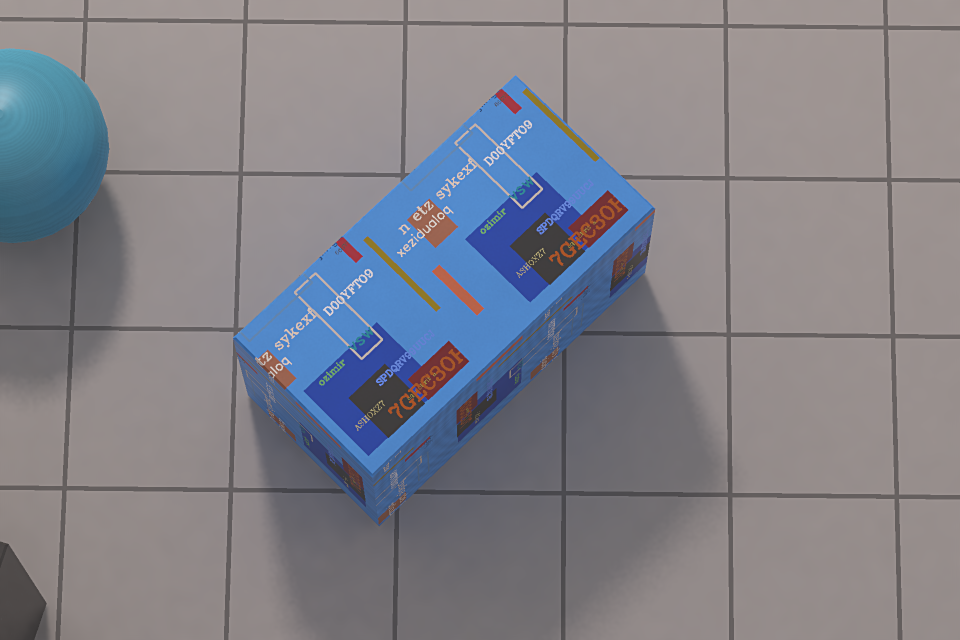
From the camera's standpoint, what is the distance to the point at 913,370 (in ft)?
3.873

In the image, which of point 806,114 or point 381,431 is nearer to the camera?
point 381,431

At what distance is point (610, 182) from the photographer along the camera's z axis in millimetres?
1120

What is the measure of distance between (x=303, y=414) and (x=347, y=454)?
0.022 meters

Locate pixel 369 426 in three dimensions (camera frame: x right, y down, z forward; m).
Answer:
(-0.036, 0.034, 1.097)

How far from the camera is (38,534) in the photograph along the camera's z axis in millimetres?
1165

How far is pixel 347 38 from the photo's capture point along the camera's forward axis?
1214mm

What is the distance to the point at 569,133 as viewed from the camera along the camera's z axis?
1.125 meters

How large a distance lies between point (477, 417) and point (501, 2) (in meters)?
0.161

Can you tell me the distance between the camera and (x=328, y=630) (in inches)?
45.50

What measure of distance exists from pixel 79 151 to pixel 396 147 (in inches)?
4.71

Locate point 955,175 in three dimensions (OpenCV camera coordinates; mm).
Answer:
(168, -51, 1200)

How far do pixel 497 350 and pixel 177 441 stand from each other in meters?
0.134

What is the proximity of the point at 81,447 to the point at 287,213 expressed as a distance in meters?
0.110

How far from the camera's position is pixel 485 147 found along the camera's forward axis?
112.3cm

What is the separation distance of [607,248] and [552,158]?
0.118 ft

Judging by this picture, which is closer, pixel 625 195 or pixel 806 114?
pixel 625 195

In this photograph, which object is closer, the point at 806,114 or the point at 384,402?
the point at 384,402

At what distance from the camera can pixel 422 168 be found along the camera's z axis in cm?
112.1

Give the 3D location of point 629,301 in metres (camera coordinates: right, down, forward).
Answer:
(0.052, -0.006, 1.187)

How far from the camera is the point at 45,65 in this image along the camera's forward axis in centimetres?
115.3
